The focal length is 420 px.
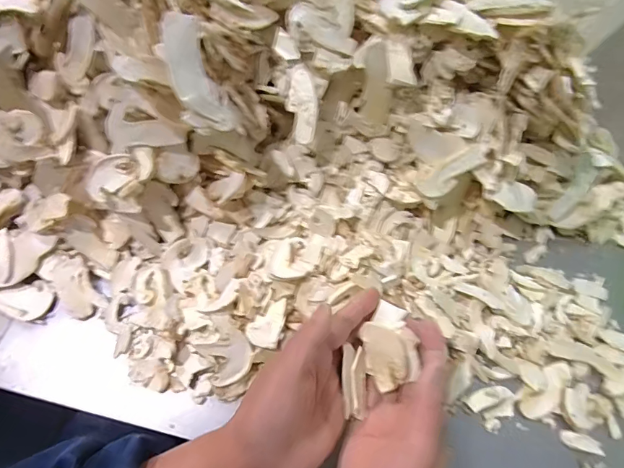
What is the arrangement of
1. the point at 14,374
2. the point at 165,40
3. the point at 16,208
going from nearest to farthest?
the point at 165,40, the point at 14,374, the point at 16,208

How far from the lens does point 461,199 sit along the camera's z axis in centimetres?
49.1

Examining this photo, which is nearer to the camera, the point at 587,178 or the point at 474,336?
the point at 474,336

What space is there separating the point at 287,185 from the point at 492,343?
27.7 cm

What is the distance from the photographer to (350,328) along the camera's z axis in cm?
34.3

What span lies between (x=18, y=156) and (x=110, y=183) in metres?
0.093

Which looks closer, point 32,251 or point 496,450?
point 496,450

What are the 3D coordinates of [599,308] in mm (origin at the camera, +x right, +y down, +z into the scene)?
(315, 81, 464)

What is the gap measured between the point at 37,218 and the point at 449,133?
0.448m

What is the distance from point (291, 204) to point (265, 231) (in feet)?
0.166

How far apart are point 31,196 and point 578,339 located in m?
0.612

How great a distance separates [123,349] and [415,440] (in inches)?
11.54

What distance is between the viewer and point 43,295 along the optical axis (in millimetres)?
437

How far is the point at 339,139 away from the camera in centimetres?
48.9

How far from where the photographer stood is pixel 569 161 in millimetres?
493

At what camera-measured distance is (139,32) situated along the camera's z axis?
394 millimetres

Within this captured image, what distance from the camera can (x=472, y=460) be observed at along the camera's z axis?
39.2cm

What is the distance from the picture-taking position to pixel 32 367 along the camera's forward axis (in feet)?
1.393

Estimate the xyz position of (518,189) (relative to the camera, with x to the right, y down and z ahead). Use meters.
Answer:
(0.218, -0.047, 0.448)

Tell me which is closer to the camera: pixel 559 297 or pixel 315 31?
pixel 315 31

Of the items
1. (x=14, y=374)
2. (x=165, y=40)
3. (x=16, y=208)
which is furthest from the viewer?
(x=16, y=208)

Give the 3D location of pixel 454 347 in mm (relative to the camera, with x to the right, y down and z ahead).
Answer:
(144, 115, 424)

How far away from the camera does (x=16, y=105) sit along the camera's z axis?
42.1cm
